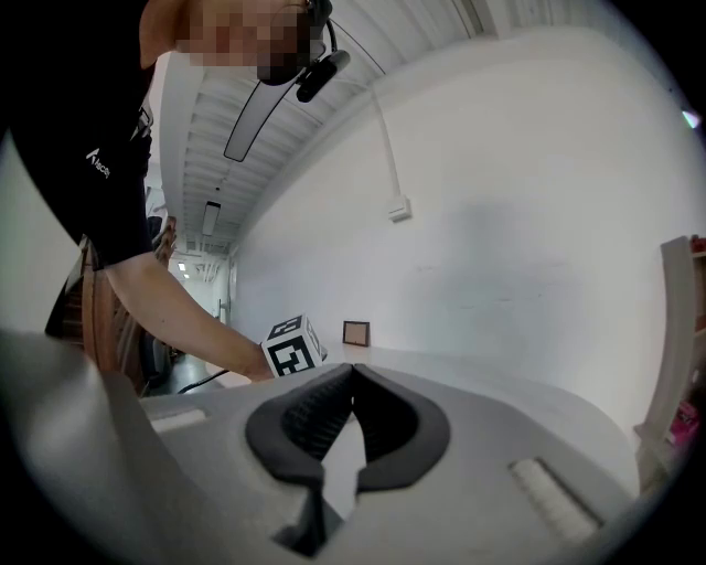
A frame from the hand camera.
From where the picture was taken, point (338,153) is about 105.5 cm away.
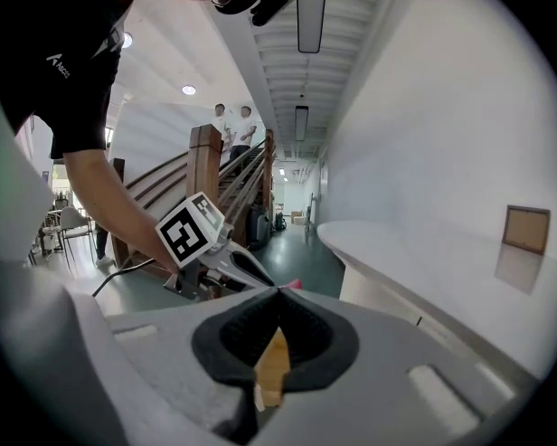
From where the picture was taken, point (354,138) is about 137.5 cm away.
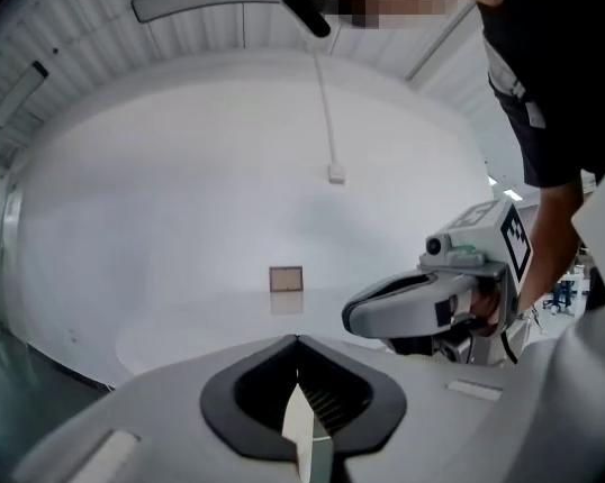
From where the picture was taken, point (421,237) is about 99.3 cm away.
